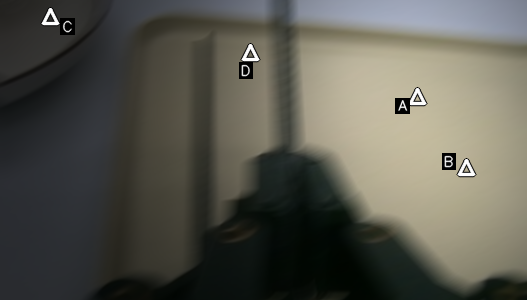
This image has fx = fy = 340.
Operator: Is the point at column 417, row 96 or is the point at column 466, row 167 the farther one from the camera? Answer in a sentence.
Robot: The point at column 417, row 96 is deeper.
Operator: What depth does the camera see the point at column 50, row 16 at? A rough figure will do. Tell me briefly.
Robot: Around 0.20 metres.
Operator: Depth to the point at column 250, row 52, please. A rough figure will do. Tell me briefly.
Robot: 0.23 metres, roughly.
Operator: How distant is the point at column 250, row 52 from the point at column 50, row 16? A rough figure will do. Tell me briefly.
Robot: Somewhere around 0.12 metres.
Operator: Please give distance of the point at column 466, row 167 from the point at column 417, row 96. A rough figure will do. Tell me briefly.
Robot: About 0.06 metres, straight-line.
